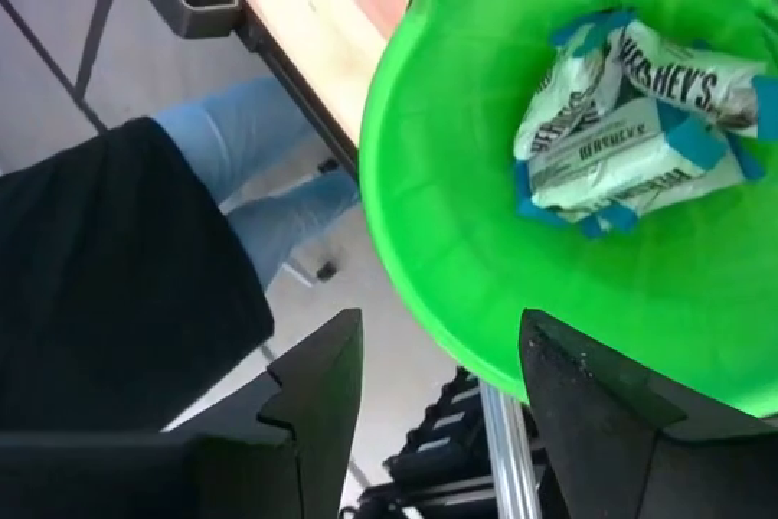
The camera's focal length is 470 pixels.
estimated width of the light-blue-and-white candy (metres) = 0.036
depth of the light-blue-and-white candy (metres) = 0.207
